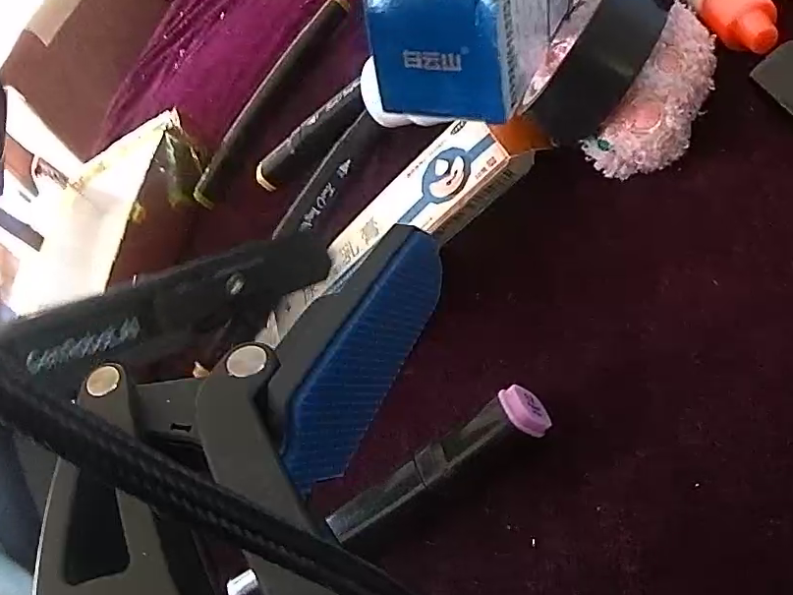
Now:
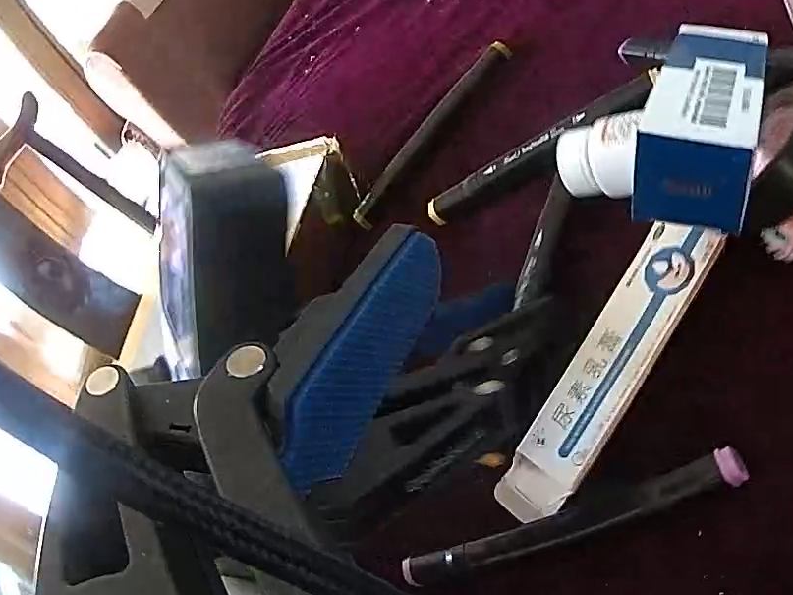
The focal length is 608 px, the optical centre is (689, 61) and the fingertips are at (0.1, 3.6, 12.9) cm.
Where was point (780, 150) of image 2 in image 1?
[585, 31]
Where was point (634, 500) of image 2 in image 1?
[417, 472]
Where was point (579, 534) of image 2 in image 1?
[358, 530]
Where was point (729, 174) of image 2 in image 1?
[479, 35]
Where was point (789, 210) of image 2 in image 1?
[606, 109]
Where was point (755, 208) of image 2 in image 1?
[559, 106]
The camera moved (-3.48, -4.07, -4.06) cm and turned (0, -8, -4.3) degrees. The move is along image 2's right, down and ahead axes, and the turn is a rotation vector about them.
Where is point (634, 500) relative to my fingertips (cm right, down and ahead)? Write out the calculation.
Same point in image 1: (417, 472)
Lens distortion: too large to triangulate
Estimated depth ≈ 16.0 cm
Right of the camera ≈ -1.8 cm
Down from the camera ≈ 14.3 cm
From the fingertips = (right, down, depth) − fingertips = (-1.8, 14.3, 16.0) − (0.1, 3.6, 12.9) = (-1.9, 10.7, 3.1) cm
Would closing now pinch that exact spot? no
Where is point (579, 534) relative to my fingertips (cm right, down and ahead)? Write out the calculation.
Same point in image 1: (358, 530)
Lens distortion: too large to triangulate
Estimated depth ≈ 15.6 cm
Right of the camera ≈ -3.7 cm
Down from the camera ≈ 15.9 cm
From the fingertips = (right, down, depth) − fingertips = (-3.7, 15.9, 15.6) − (0.1, 3.6, 12.9) = (-3.8, 12.3, 2.7) cm
Would closing now pinch that exact spot? no
